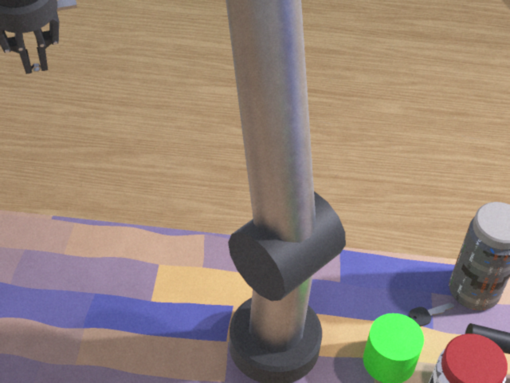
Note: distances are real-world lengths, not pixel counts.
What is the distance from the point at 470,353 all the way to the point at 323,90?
137.9cm

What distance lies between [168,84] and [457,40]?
73.9 cm

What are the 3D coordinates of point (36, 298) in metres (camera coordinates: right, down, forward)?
(-0.243, 0.119, 1.039)

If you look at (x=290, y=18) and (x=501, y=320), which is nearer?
(x=290, y=18)

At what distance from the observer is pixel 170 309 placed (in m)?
1.039

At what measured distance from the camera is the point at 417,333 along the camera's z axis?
978 millimetres

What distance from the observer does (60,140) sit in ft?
6.725

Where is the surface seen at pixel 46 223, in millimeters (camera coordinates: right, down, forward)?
(-247, 38, 1109)

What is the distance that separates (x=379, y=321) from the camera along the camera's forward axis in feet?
3.233

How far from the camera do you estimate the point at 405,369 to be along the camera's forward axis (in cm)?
97.2

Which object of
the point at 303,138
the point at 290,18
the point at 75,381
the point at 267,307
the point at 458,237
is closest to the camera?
the point at 290,18

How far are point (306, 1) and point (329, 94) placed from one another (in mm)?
350

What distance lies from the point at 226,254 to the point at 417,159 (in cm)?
106.2

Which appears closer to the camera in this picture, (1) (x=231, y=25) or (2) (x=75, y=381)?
(1) (x=231, y=25)

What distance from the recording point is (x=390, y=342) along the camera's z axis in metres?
0.969

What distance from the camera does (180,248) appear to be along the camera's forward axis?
1.095m

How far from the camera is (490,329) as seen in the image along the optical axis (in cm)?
96.0
